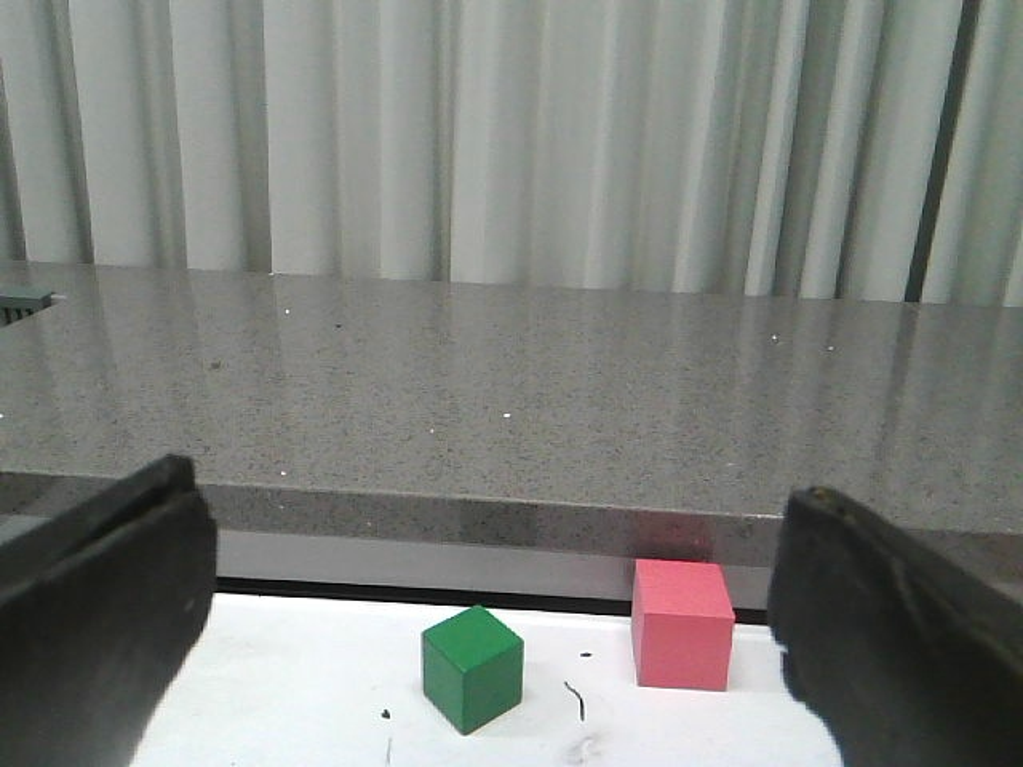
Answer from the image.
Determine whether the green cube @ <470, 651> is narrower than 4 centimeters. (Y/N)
N
